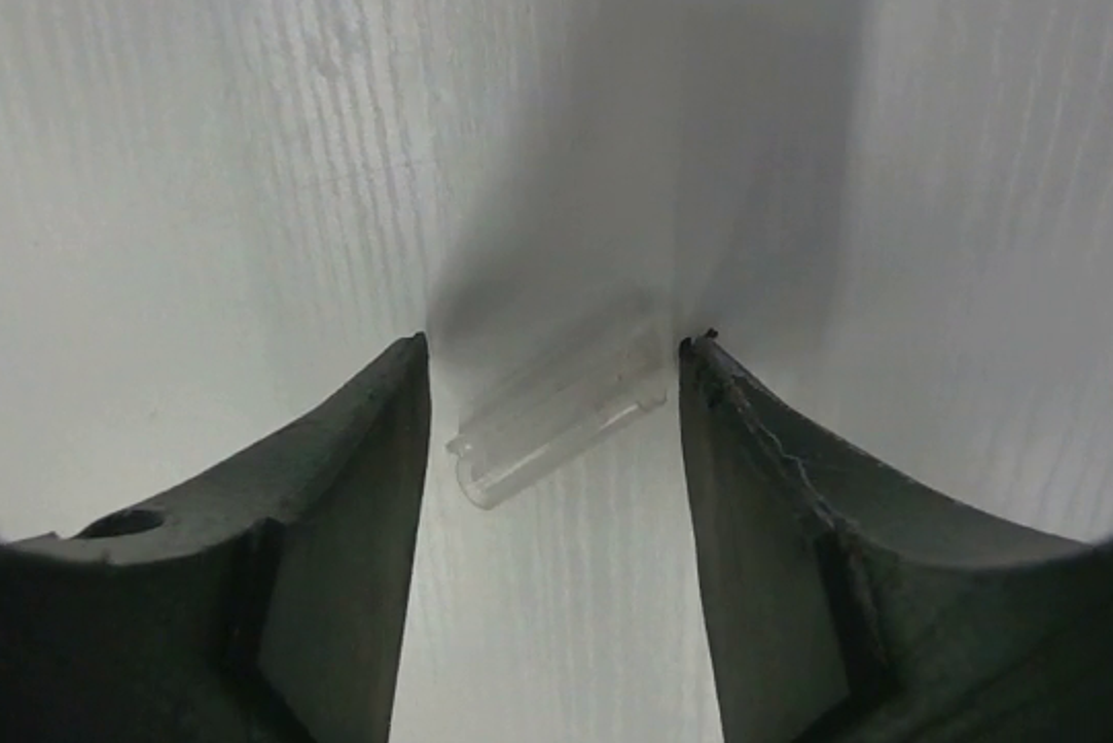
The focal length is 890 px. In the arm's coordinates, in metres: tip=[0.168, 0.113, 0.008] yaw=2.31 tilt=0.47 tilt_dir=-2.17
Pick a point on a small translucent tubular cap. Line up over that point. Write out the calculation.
Small translucent tubular cap: at (593, 379)
Spot straight below the gripper: (554, 343)
Error right in the picture ≈ 0.007 m
Error up in the picture ≈ -0.007 m
Picture right, in the arm's axes = (cos(yaw), sin(yaw)) = (cos(2.31), sin(2.31)) = (-0.674, 0.739)
Picture up, in the arm's axes = (-sin(yaw), cos(yaw)) = (-0.739, -0.674)
Move = error right * picture right + error up * picture up = 0.007 * (-0.674, 0.739) + (-0.007) * (-0.739, -0.674) = (0.000, 0.010) m
Target = tip + move = (0.168, 0.113) + (0.000, 0.010) = (0.168, 0.123) m
Distance to move = sqrt(0.000^2 + 0.010^2) = 0.010 m
Lined up before moving (within 0.02 m)? 0.010 < 0.02, so yes
